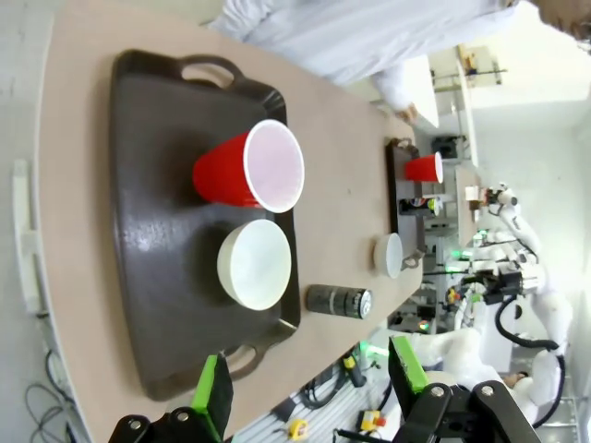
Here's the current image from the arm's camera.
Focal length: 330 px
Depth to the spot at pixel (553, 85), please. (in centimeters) 294.0 cm from the camera.
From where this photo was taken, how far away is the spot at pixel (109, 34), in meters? The depth is 0.303 m.
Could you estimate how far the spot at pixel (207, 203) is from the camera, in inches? Its depth is about 17.0 in.
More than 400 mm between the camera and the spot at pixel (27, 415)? yes
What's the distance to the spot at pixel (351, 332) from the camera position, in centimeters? About 74.0 cm from the camera.
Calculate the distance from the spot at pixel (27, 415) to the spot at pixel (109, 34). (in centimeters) Straight line: 119.5 cm.
